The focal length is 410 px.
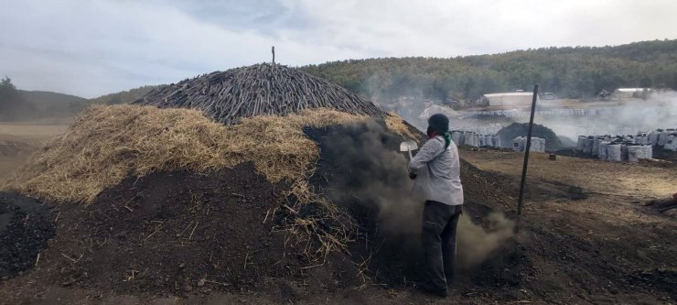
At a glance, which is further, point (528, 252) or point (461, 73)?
point (461, 73)

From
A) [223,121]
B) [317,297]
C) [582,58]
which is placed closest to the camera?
[317,297]

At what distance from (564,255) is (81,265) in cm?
537

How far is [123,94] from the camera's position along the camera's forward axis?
1351 inches

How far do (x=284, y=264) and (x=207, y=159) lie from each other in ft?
6.26

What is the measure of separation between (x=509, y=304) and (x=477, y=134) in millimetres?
15601

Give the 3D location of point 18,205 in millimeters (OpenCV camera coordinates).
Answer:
(-3855, 640, 4965)

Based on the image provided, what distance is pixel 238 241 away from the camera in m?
4.39

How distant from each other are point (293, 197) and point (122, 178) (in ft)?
7.49

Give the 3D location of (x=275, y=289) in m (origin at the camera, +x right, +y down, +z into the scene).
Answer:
(-0.60, 1.32, 3.97)

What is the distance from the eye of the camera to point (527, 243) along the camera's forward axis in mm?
4992

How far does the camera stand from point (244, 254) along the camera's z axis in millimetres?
4273

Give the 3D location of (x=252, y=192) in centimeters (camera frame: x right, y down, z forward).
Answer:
(-103, 48, 492)

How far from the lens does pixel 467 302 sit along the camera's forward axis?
4.03 metres

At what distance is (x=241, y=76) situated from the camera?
7395mm

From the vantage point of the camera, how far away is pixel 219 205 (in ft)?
15.7

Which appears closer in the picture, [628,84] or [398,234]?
[398,234]

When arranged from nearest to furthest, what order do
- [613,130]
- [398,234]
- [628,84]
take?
[398,234] → [613,130] → [628,84]

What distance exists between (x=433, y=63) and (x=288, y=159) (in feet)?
134

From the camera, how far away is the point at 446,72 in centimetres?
3816

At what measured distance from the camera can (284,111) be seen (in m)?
6.43

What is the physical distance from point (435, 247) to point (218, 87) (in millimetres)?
4688

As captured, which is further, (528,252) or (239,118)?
(239,118)
